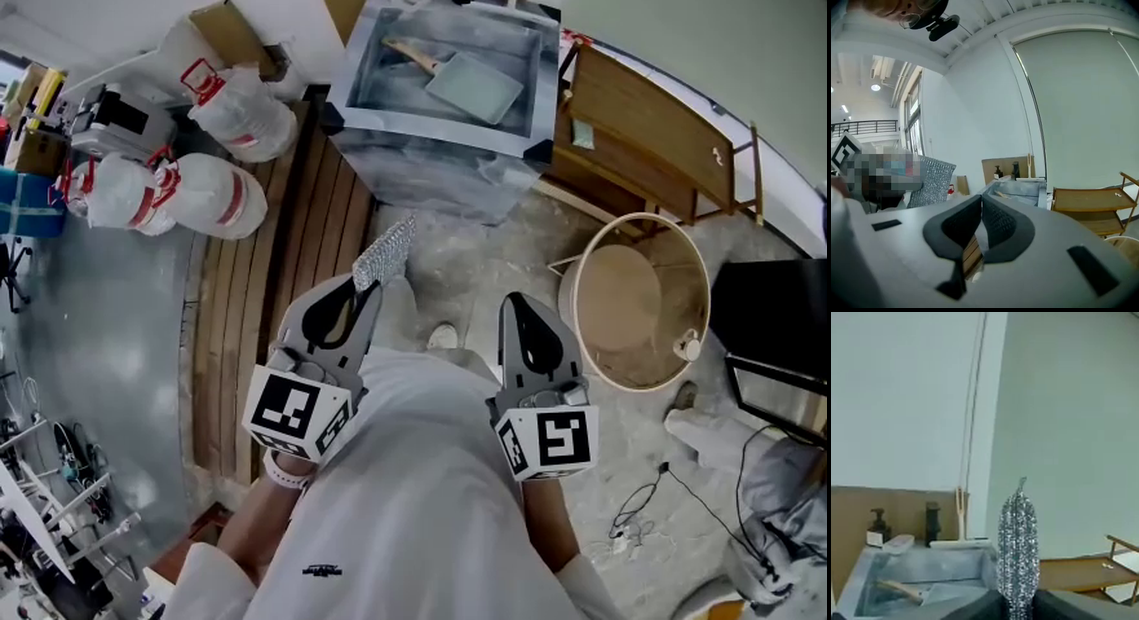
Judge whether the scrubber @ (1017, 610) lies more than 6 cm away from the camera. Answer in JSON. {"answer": true}
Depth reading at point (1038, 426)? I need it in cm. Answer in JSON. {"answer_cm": 122.8}
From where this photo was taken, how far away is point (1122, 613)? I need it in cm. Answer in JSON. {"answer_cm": 6.2}
